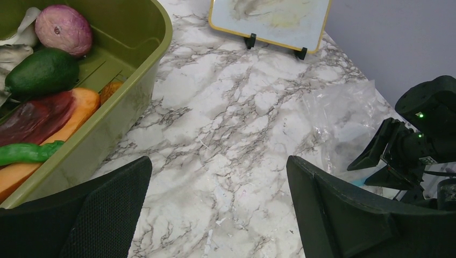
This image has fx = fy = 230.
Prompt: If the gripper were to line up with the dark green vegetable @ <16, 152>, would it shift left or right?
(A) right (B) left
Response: B

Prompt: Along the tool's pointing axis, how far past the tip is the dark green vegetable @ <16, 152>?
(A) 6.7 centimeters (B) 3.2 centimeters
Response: A

